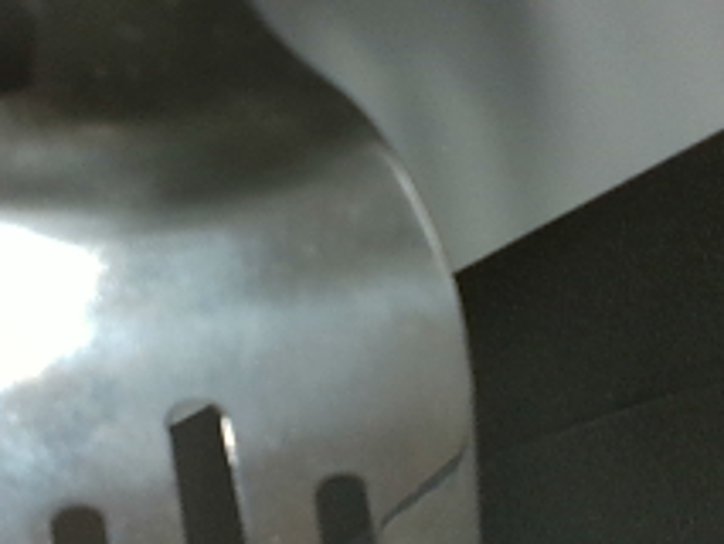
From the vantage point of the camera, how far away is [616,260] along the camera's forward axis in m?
0.311

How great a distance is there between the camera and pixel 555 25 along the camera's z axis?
4.48 inches

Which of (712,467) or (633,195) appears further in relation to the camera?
(633,195)

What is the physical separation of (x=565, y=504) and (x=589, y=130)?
175 millimetres

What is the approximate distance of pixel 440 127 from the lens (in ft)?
0.404

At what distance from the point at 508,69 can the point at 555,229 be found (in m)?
0.215

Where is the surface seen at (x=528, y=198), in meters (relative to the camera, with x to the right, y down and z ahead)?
(0.022, -0.010, 0.137)

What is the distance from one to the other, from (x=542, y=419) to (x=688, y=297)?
0.053m

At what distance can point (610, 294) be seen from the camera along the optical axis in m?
0.307

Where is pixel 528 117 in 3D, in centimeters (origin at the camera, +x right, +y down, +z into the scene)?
(2.0, -1.9, 12.4)

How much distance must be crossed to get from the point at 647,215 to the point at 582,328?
0.132 feet

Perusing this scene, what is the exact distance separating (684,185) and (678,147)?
18.8 cm

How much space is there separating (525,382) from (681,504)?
5.8 centimetres

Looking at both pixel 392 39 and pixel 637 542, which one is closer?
pixel 392 39

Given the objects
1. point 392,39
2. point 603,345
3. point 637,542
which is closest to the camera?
point 392,39

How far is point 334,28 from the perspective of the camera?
0.109 m

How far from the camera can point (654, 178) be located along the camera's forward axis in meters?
0.319

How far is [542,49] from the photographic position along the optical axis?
116mm

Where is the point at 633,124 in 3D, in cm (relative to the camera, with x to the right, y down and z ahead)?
(3.3, -1.8, 12.8)

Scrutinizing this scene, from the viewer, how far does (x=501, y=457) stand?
29.9cm

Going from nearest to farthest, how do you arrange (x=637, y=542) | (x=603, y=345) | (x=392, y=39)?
(x=392, y=39) → (x=637, y=542) → (x=603, y=345)

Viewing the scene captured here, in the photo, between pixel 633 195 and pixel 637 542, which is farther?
pixel 633 195

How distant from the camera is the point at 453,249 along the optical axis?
0.142m
